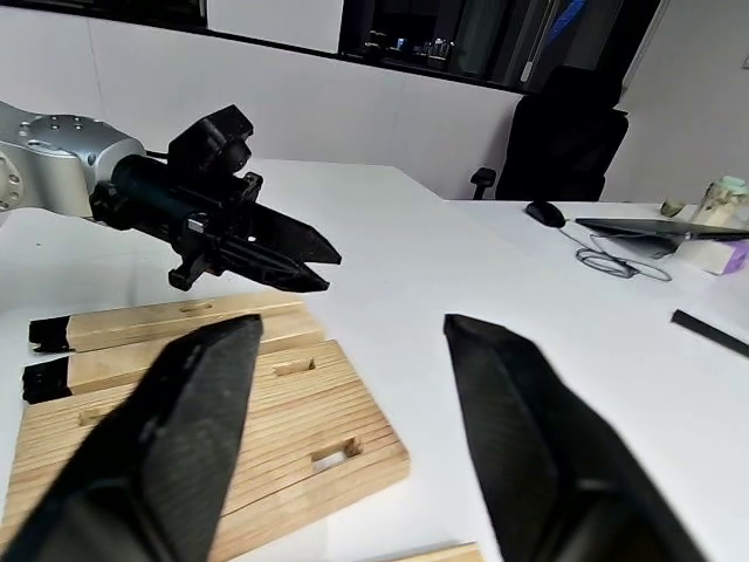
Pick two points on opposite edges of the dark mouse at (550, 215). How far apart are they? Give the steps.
Real span ≈ 8.6 cm
Endpoints: (530, 204), (565, 224)
Apparent span = √((565 - 530)² + (224 - 204)²) = 40 px
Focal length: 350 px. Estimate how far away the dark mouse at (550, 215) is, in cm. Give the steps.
Depth = focal length × real span / apparent span = 350 × 8.6 / 40 = 75.2 cm
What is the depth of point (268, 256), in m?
0.24
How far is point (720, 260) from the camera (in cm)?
71.1
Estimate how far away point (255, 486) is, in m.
0.22
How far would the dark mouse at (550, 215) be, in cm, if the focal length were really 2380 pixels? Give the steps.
Depth = focal length × real span / apparent span = 2380 × 8.6 / 40 = 511.7 cm
